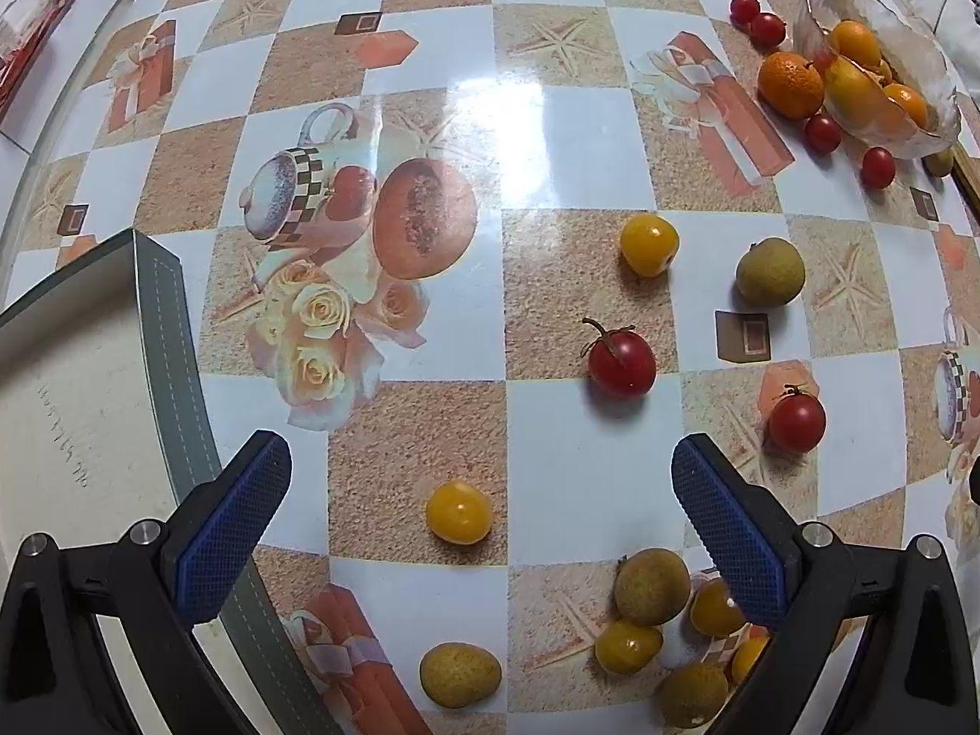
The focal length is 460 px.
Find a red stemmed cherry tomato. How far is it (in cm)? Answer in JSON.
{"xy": [621, 360], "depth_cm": 14.0}
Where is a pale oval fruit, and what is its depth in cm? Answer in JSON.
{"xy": [459, 675], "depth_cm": 11.1}
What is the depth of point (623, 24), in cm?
20.6
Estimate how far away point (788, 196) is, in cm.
17.3
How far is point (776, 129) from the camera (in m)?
0.184
